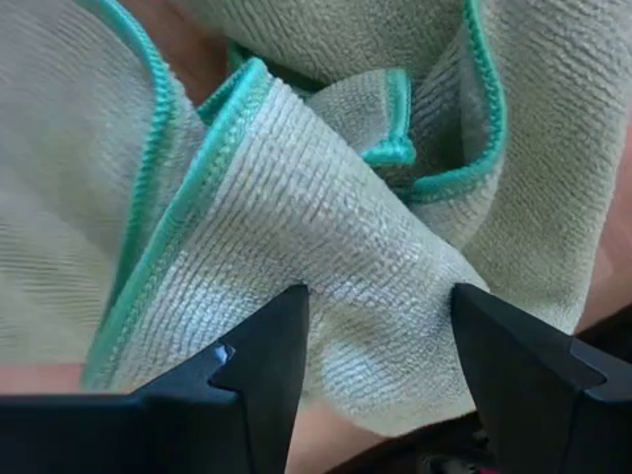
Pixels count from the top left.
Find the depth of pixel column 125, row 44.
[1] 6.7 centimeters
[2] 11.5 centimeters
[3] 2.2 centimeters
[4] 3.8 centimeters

[2]

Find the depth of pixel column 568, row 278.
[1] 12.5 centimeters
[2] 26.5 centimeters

[1]

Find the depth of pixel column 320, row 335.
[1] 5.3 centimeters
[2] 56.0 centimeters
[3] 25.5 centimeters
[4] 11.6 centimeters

[4]

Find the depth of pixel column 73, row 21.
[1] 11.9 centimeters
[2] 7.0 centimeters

[1]

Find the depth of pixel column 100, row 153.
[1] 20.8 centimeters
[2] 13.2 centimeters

[2]

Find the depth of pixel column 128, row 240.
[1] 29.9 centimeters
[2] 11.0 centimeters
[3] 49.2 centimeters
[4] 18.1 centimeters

[2]

